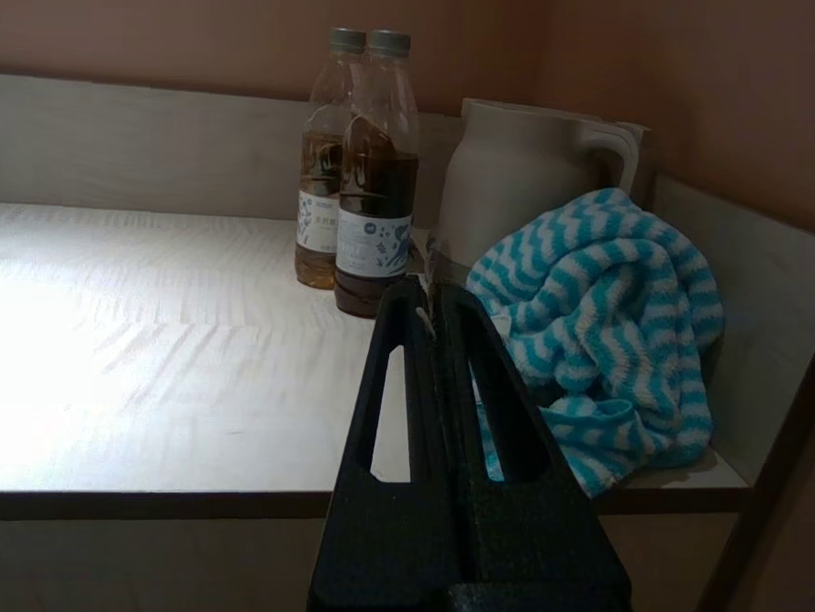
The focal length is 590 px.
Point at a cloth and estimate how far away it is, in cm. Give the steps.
Pixel: (595, 278)
Edges: (551, 211), (693, 461)
Size in the image = √((693 − 551)² + (461 − 211)²) = 288 px
Real size ≈ 19.1 cm
Distance from the camera = focal length × real size / size in the image = 590 × 19.1 / 288 = 39.1 cm
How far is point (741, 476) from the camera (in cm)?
37.0
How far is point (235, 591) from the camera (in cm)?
34.2
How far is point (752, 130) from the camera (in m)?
0.39
